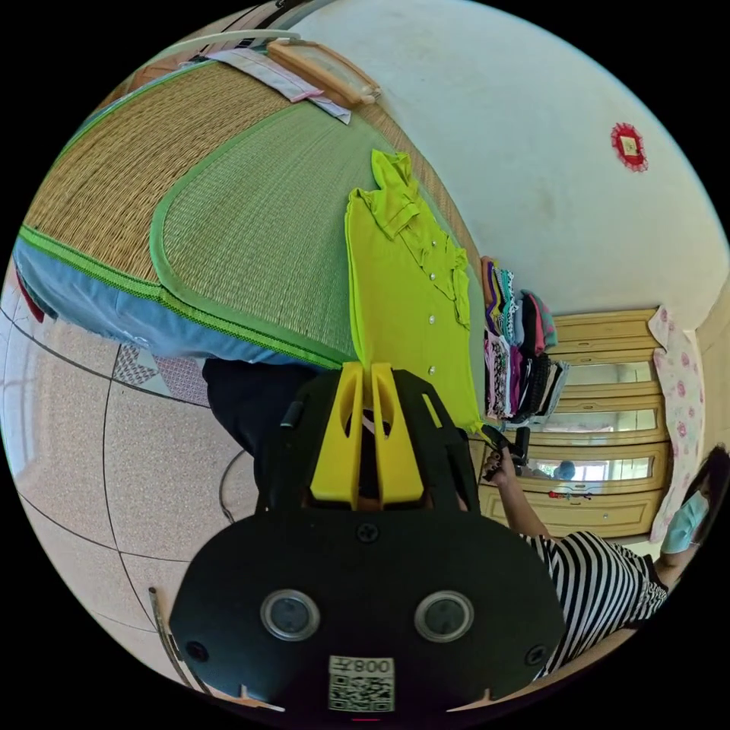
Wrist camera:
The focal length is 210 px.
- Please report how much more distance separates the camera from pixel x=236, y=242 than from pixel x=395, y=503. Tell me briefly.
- 0.138 meters.
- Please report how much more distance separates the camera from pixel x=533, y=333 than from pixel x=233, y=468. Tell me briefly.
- 0.616 meters.
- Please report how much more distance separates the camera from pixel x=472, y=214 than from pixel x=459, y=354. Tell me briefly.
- 0.270 meters.
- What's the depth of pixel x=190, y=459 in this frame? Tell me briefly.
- Roughly 0.568 meters.
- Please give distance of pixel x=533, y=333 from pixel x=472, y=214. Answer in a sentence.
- I'd say 0.966 meters.
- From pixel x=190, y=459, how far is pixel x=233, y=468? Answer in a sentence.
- They're about 0.176 meters apart.
